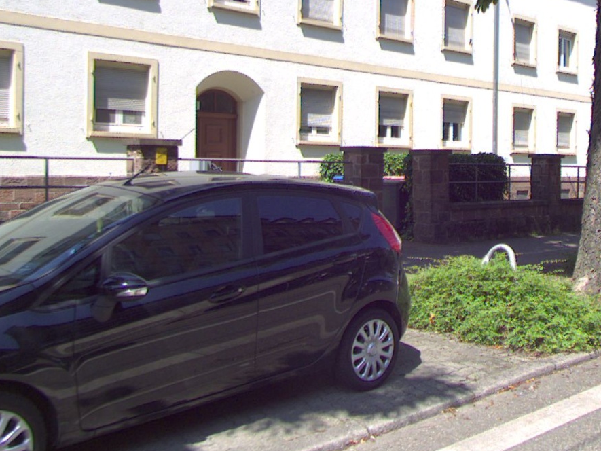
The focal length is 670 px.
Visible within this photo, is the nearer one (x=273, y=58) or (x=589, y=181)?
(x=589, y=181)

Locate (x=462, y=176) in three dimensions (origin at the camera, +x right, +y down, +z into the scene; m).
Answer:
(3.16, -0.91, 12.91)

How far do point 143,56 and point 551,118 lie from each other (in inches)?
613

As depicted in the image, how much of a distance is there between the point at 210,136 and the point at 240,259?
459 inches

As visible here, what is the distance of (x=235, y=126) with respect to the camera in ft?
55.6

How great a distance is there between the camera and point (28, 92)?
13.4 meters

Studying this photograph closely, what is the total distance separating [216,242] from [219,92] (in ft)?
41.8

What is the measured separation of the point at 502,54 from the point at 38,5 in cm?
1480

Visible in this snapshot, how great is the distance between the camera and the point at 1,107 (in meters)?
13.3

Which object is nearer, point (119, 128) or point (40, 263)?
point (40, 263)

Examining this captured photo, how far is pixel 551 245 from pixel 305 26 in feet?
28.9

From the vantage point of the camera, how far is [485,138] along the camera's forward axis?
2165cm

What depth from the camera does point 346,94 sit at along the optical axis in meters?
18.1

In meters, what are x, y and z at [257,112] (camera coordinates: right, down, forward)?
(-1.05, -2.70, 16.63)

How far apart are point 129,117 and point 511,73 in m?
13.5

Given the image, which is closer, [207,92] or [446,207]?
[446,207]

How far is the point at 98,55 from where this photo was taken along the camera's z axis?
14097 mm

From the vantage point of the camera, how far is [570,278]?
801cm

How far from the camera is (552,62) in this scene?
931 inches

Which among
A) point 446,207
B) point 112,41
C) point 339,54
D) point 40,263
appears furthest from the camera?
point 339,54

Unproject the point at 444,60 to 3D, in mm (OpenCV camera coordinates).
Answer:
(4454, -4891, 20246)

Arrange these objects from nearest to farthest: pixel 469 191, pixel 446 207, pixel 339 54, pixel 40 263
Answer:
1. pixel 40 263
2. pixel 446 207
3. pixel 469 191
4. pixel 339 54

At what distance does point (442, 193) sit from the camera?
38.7 ft
